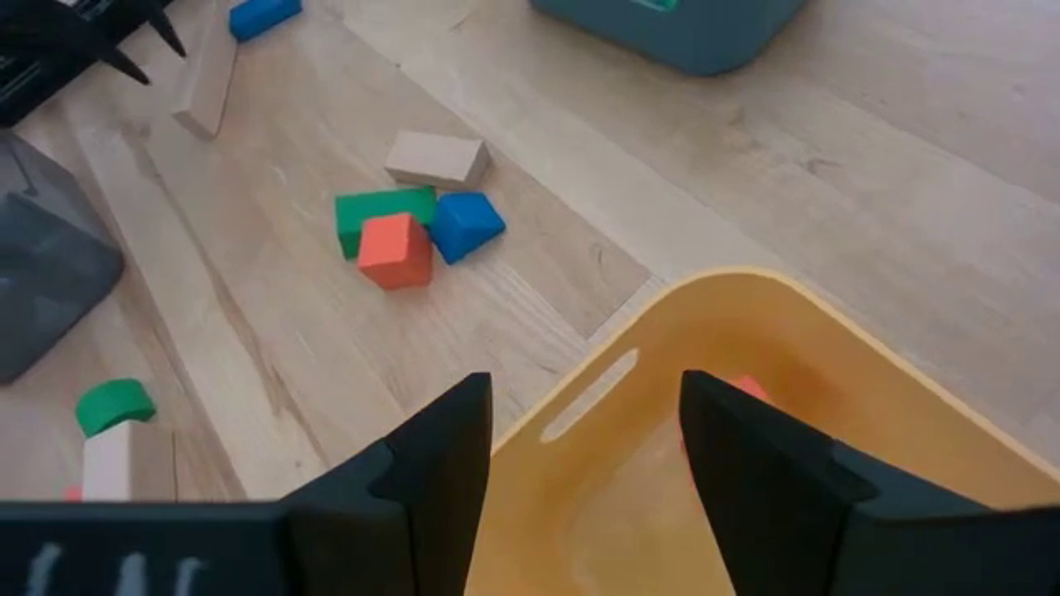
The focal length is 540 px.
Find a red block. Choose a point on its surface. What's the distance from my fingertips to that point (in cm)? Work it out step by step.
Where the fingertips would meet: pixel (584, 391), depth ≈ 10.9 cm
Red block: pixel (395, 255), depth ≈ 28.3 cm
Forward = object depth − fingertip depth = 28.3 − 10.9 = 17.4 cm
Right of the fingertips ≈ -8.3 cm
Down from the fingertips ≈ -4.2 cm
Distance = √(forward² + right² + down²) = √(17.4² + (-8.3)² + (-4.2)²) = 19.7 cm
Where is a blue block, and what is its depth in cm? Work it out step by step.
Position in the image: (466, 225)
Edges: (433, 239), (489, 203)
Size in pixels = √((489 − 433)² + (239 − 203)²) = 67 px
Physical size ≈ 3.8 cm
Depth = focal length × physical size / size in pixels = 540 × 3.8 / 67 = 30.6 cm
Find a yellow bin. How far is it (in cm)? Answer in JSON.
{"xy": [593, 530], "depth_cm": 22.9}
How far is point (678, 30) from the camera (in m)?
0.277
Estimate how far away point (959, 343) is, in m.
0.220
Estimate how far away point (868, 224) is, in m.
0.250
